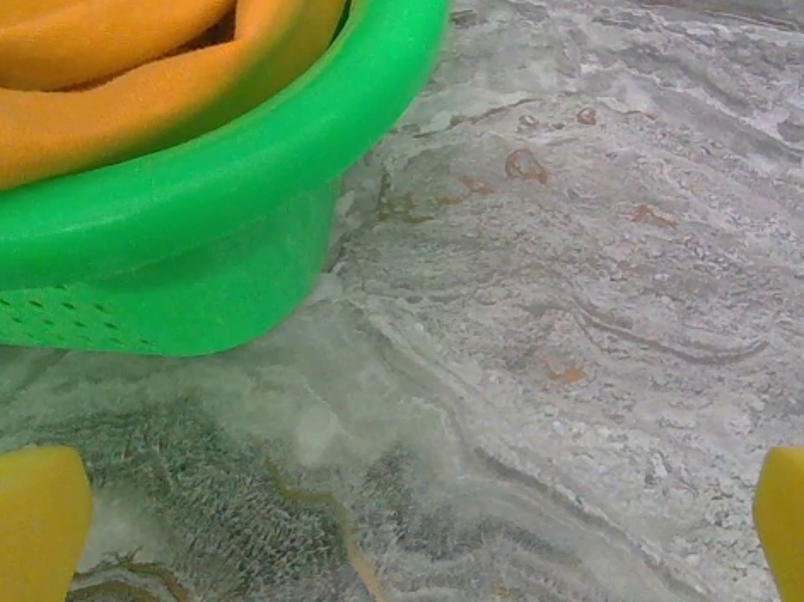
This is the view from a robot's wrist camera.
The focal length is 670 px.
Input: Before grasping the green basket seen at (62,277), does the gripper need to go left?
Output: Yes
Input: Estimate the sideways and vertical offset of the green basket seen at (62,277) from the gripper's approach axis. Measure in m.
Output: 0.049 m to the left, then 0.027 m up
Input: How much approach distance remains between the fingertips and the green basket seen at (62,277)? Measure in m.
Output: 0.011 m
